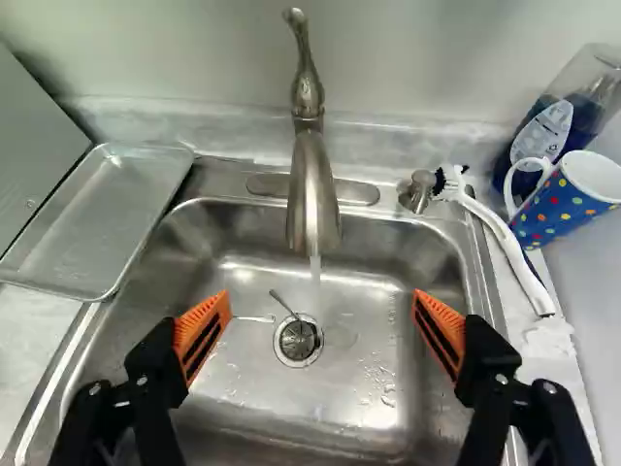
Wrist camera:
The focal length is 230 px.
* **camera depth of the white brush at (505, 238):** 0.360 m
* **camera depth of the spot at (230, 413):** 0.436 m
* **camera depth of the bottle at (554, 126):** 0.292 m
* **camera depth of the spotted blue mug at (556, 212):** 0.294 m
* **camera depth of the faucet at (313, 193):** 0.190 m
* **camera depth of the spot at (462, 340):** 0.120 m
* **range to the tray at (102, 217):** 0.413 m
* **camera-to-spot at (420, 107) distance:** 0.382 m
